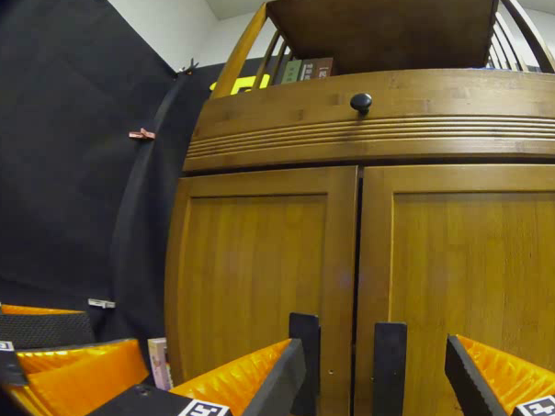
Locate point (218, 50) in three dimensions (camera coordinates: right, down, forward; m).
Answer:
(-0.459, -1.097, 1.619)

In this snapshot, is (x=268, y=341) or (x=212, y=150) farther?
(x=212, y=150)

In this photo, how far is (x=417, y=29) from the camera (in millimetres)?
567

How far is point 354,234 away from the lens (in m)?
0.30

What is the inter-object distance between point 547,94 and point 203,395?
451 mm

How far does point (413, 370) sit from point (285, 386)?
197mm

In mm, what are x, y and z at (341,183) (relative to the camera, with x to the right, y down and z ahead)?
(70, -31, 320)

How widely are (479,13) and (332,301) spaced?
778mm

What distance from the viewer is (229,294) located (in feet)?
1.17

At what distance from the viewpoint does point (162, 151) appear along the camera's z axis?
1060 mm

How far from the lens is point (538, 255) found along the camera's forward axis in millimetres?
197

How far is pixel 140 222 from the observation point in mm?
978

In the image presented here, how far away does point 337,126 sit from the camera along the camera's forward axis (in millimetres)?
344

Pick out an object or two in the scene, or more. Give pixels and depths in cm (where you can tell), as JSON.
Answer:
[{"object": "dark vertical handle", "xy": [305, 365]}, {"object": "round dark knob", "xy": [360, 103], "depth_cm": 31.7}, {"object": "wooden shoe cabinet", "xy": [388, 131], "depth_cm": 31.0}]

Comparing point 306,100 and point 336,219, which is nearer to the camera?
point 336,219

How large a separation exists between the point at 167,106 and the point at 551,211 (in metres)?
1.28

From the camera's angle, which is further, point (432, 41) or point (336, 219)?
point (432, 41)

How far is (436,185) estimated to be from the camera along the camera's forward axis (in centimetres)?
26.5
